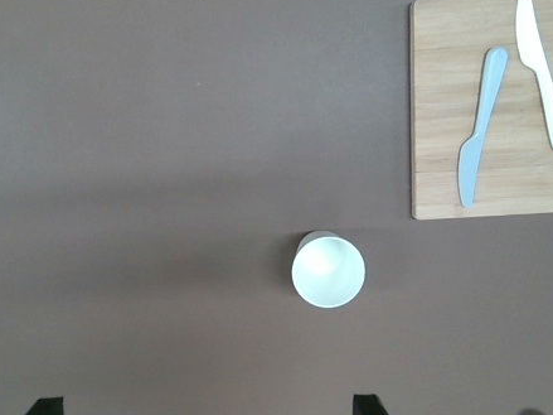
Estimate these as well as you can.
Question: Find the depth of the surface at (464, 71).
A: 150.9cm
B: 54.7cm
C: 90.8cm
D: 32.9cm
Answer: B: 54.7cm

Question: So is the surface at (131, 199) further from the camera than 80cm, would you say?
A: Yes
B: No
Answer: B: No

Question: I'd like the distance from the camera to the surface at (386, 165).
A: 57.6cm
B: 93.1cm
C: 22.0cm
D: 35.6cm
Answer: A: 57.6cm

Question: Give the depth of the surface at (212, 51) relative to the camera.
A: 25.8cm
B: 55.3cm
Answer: B: 55.3cm

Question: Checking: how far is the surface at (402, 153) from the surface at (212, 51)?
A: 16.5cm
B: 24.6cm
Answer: B: 24.6cm

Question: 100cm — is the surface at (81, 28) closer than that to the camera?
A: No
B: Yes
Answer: B: Yes

